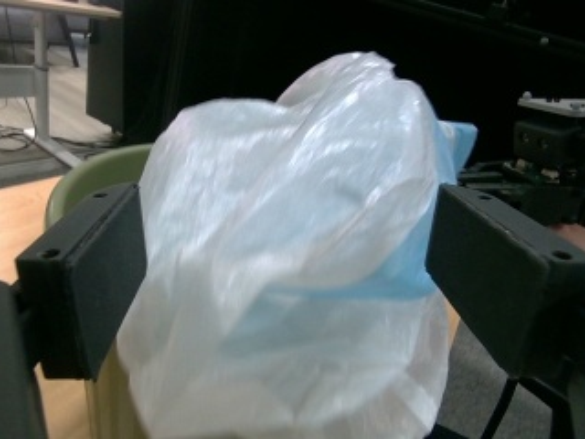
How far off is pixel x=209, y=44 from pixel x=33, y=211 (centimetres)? 127.4 cm.
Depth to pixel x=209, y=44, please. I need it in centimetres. 157.5 cm.
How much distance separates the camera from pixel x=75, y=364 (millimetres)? 74 mm.
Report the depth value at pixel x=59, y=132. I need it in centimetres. 213.3 cm.
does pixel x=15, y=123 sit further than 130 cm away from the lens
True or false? True.
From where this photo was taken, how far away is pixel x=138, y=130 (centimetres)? 192.8 cm.
